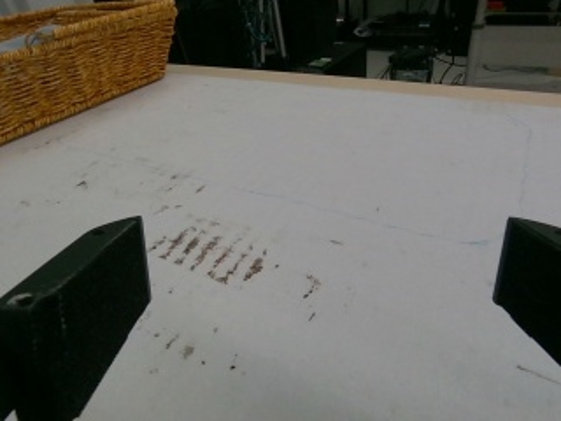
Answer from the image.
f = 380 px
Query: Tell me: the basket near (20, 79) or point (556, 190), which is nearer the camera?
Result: Point (556, 190)
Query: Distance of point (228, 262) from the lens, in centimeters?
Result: 21.3 centimeters
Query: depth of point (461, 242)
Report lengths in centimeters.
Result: 20.3 centimeters
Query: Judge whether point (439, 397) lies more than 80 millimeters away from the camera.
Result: Yep
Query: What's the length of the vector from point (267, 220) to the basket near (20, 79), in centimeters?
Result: 30.4 centimeters
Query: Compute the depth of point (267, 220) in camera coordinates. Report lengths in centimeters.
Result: 23.8 centimeters
